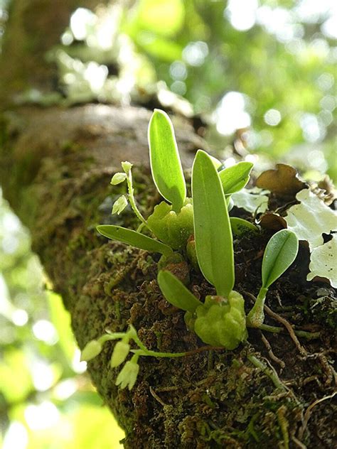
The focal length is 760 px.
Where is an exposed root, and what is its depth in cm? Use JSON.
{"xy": [288, 329], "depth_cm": 14.2}
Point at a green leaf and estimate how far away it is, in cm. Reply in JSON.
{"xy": [212, 225], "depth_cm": 14.1}
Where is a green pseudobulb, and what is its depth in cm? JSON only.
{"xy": [222, 321], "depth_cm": 13.5}
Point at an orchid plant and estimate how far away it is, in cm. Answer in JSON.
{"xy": [195, 244], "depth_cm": 14.7}
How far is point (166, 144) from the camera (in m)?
0.152
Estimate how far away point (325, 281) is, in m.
0.150
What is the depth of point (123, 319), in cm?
16.1
